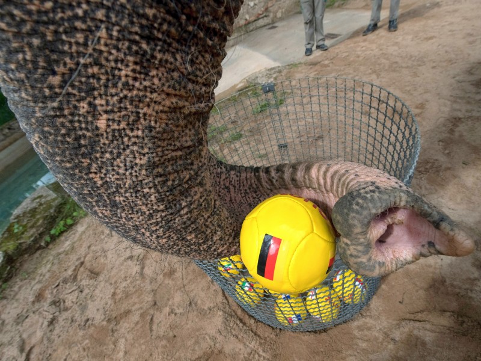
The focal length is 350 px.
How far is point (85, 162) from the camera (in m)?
0.491
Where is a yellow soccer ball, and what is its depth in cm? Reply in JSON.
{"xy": [287, 243], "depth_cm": 70.5}
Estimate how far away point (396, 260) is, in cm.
64.5
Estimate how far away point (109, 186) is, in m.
0.517
